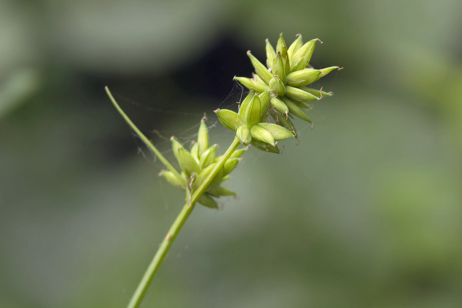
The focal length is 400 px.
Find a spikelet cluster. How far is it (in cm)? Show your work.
Position in the image: (275, 95)
Edge pixels: (243, 144), (314, 38)
Apparent span = sqrt((314 - 243)^2 + (144 - 38)^2) = 128 px
Physical span: about 1.0 cm
Depth = focal length * physical span / apparent span = 400 * 1.0 / 128 = 3.1 cm
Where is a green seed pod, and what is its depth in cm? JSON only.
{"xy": [203, 138], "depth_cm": 4.0}
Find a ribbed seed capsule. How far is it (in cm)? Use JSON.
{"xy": [283, 52], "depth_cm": 3.3}
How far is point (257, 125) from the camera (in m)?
0.033
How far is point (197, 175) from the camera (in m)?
0.036
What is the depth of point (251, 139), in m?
0.033
